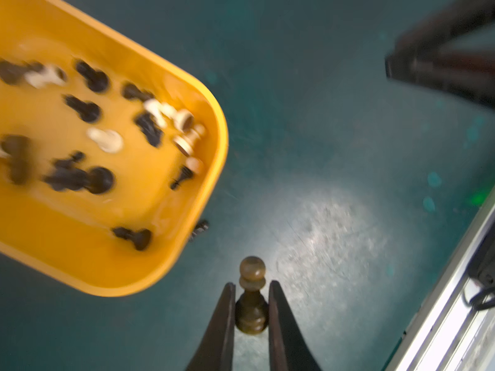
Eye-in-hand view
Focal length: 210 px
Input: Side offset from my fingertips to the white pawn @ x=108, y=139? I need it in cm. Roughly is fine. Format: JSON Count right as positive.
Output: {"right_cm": -14}
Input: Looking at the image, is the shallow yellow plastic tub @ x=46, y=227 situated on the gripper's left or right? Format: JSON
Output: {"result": "left"}
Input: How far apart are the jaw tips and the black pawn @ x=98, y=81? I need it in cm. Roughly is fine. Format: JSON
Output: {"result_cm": 23}
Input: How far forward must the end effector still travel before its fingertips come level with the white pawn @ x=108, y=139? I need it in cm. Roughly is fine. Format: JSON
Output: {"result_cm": 13}
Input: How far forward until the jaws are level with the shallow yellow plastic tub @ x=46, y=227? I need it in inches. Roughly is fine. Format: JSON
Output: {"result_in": 3}
